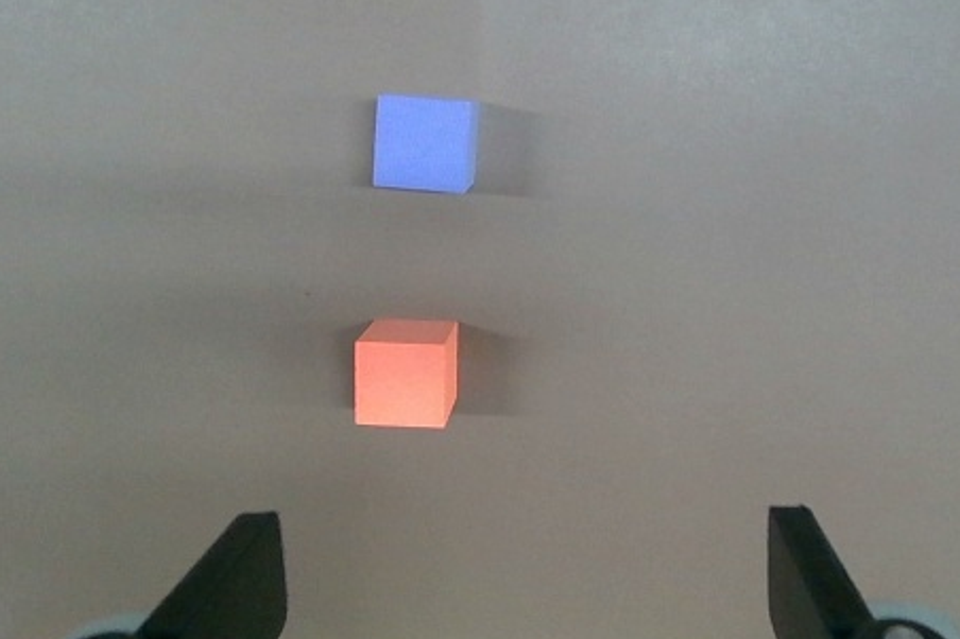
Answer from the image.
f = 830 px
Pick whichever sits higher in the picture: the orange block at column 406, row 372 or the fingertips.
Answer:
In the picture, the orange block at column 406, row 372 appears higher than the fingertips.
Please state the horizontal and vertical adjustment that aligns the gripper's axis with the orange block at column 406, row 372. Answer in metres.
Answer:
Move 0.104 m to the left and 0.087 m down.
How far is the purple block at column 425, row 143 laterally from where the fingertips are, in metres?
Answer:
0.085 m to the left.
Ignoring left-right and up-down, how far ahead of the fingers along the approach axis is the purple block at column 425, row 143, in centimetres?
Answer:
Around 37.5 cm forward.
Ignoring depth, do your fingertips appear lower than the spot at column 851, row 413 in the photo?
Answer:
Yes.
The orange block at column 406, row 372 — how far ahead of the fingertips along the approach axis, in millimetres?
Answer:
Around 390 mm forward.
